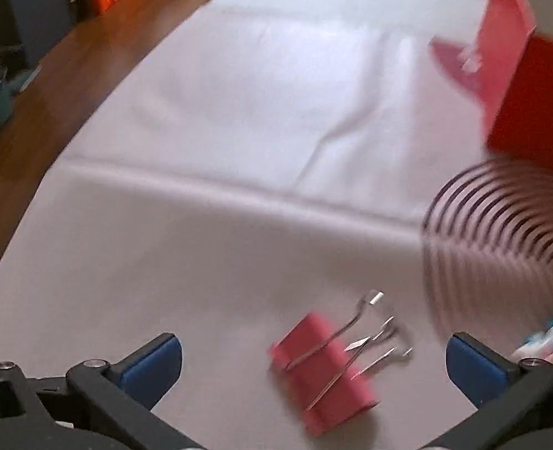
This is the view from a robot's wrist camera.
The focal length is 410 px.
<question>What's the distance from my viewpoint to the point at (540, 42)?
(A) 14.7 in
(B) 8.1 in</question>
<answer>B</answer>
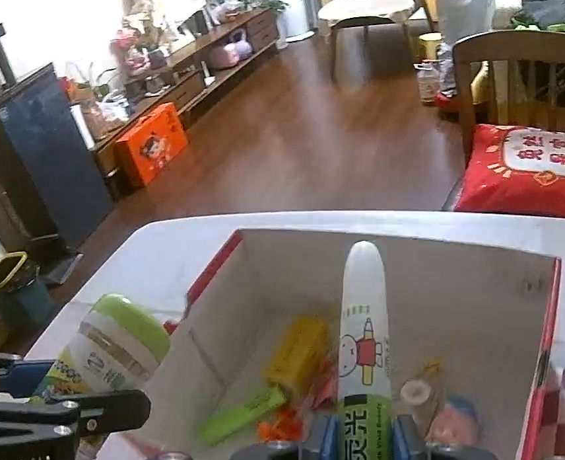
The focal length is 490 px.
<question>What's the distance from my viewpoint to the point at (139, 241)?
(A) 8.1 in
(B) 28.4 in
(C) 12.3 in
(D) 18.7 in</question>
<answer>B</answer>
